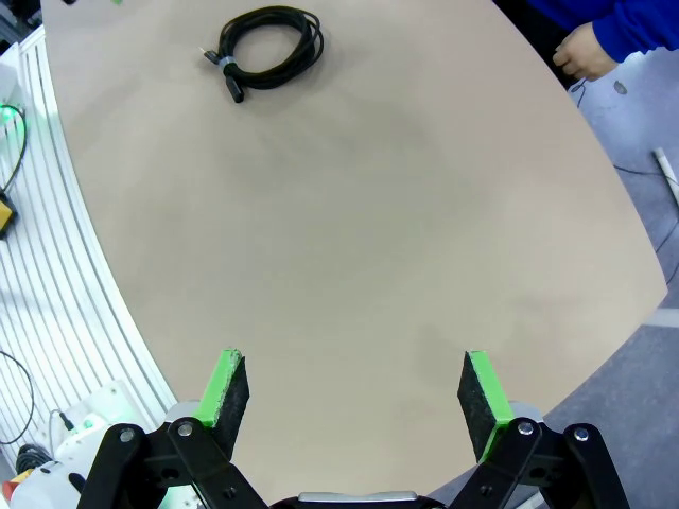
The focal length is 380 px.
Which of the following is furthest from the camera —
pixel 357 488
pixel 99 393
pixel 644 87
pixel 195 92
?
pixel 644 87

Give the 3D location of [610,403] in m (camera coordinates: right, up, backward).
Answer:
(1.118, -0.582, -1.243)

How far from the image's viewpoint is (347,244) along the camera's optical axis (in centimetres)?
39.1

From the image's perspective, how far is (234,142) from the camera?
398 millimetres

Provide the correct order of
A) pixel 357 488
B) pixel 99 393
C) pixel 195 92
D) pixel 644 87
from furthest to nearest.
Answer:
1. pixel 644 87
2. pixel 99 393
3. pixel 195 92
4. pixel 357 488

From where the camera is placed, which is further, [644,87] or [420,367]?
[644,87]

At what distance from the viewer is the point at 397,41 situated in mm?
411

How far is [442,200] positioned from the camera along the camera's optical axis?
39.7 centimetres

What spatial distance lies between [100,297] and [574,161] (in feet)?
2.318

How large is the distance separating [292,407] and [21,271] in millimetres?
570

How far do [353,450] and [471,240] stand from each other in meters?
0.256

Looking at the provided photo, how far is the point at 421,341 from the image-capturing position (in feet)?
1.262

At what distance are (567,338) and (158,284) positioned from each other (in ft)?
1.525

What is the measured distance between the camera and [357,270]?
389 millimetres

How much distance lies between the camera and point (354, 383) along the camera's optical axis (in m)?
0.380

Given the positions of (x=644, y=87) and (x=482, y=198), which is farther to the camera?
(x=644, y=87)

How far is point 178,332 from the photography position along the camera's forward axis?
381mm

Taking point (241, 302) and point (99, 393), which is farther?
point (99, 393)

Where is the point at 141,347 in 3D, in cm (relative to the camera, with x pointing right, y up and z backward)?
(-30.4, -12.8, -52.2)

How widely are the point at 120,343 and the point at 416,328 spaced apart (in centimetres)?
44.6

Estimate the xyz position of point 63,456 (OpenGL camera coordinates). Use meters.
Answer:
(-0.374, -0.259, -0.370)

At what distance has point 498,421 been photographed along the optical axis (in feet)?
0.305

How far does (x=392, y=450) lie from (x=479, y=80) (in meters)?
0.438
